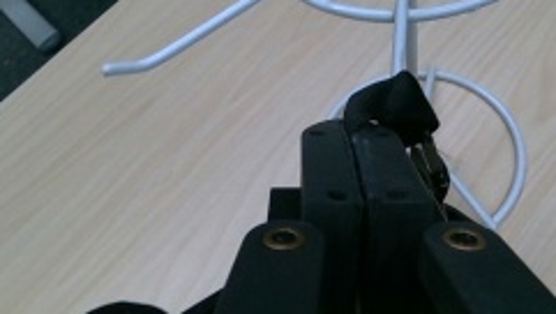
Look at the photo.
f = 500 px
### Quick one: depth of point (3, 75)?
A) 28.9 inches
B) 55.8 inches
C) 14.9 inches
B

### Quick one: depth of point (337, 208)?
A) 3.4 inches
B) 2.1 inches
A

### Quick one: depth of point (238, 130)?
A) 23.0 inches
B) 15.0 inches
B

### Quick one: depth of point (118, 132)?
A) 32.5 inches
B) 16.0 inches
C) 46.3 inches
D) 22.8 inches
B

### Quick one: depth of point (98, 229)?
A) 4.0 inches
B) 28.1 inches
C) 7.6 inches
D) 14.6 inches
D

